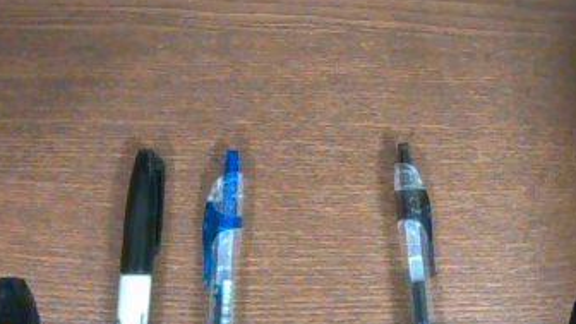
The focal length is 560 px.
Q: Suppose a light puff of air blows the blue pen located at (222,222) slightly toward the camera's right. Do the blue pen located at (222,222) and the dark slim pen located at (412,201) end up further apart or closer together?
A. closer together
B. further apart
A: A
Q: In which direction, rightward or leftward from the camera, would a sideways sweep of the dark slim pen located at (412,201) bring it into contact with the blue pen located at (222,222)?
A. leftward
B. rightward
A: A
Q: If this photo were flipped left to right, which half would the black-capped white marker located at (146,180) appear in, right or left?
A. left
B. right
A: B
